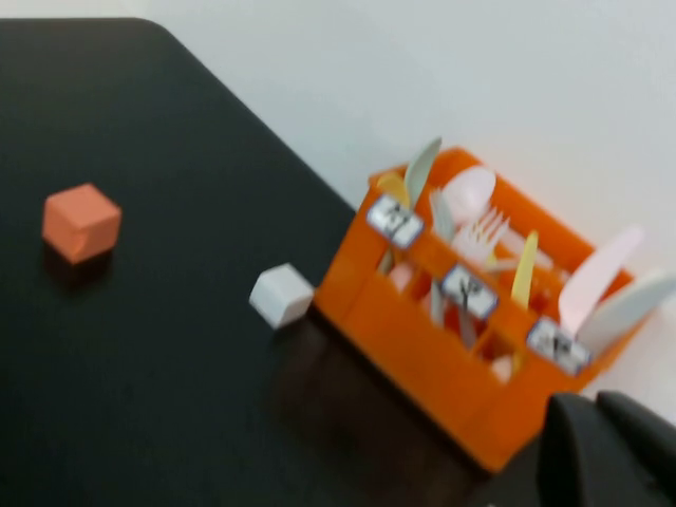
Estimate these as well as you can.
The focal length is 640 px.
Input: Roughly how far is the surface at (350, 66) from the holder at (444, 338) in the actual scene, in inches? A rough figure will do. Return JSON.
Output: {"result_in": 12}
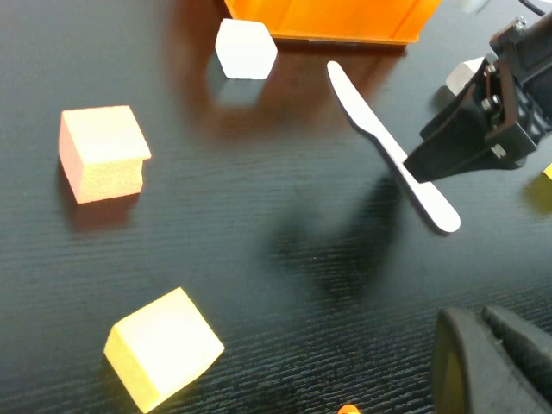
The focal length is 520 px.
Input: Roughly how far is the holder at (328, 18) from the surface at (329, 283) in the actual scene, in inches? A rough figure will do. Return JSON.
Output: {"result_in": 10}
